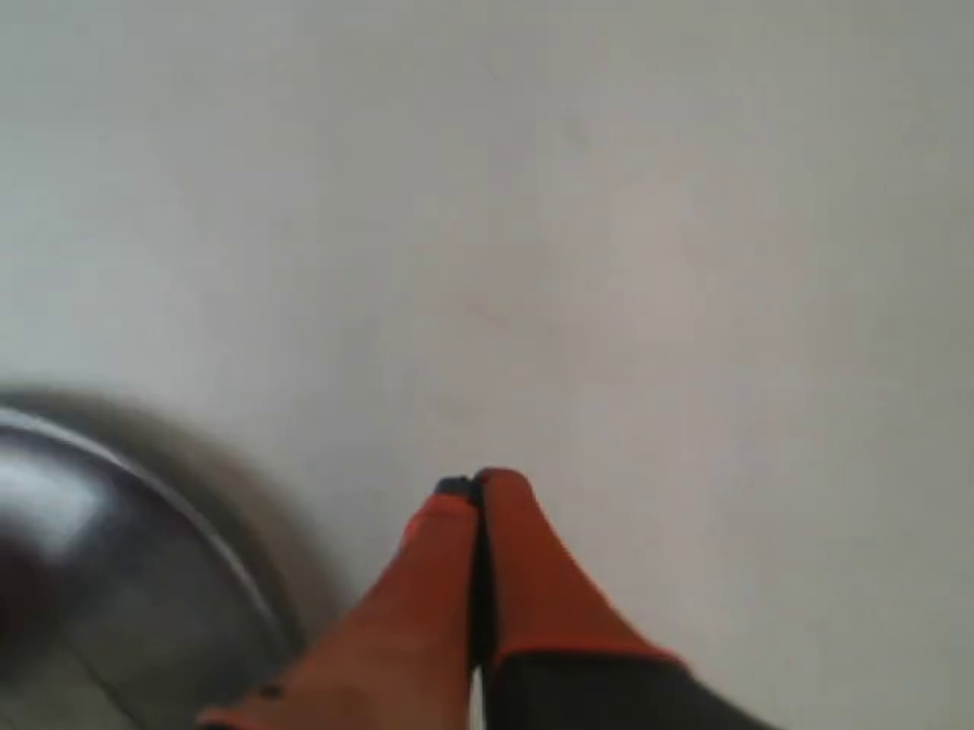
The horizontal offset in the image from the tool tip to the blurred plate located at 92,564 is 14.0 centimeters left.
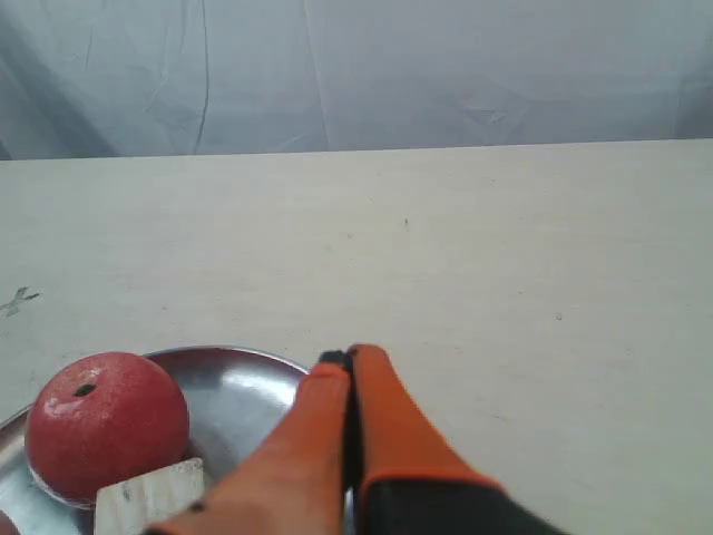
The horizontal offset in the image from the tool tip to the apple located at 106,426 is 11.4 centimeters left.
